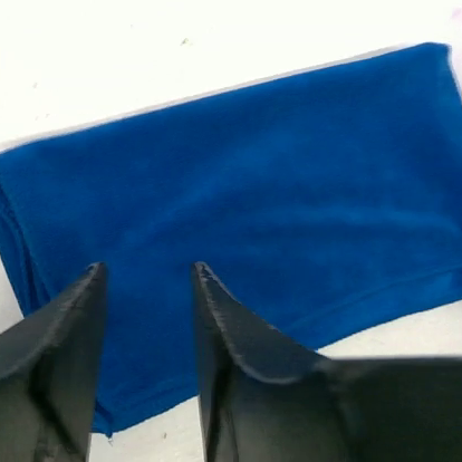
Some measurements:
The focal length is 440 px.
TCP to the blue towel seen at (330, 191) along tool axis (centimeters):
9.5
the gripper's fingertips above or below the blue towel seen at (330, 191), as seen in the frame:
below
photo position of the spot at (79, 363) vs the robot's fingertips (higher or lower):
lower
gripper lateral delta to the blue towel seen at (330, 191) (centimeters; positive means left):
-10.3
